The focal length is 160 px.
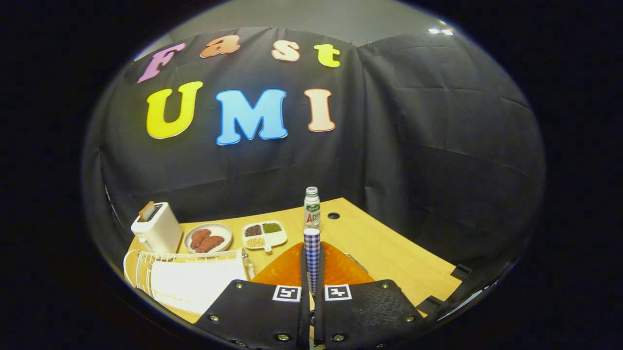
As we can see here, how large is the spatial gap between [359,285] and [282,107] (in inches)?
33.39

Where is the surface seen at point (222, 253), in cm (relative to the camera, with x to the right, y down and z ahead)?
(-26.1, 23.4, 34.7)

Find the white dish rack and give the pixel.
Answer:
(187, 280)

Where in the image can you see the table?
(389, 248)

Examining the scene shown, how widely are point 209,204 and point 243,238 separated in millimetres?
317

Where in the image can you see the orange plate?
(340,270)

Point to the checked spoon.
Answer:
[312,255]

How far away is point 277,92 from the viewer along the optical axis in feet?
2.25

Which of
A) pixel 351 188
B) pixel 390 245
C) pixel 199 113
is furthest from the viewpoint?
pixel 351 188

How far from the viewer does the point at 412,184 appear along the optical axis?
0.77m

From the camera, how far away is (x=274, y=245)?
465mm

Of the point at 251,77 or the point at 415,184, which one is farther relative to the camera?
the point at 415,184

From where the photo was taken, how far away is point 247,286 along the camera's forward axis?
0.204 feet

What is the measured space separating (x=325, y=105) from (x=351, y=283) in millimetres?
959

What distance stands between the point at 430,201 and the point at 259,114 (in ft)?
3.33

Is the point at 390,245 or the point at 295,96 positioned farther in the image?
the point at 295,96

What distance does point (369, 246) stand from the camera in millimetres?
459

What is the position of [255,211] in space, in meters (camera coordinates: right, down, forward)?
(-0.311, 0.181, 0.773)

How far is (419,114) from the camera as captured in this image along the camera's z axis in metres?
0.65

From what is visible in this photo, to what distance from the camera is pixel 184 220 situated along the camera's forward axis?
1.875ft

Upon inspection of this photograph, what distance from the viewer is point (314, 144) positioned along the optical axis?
862mm
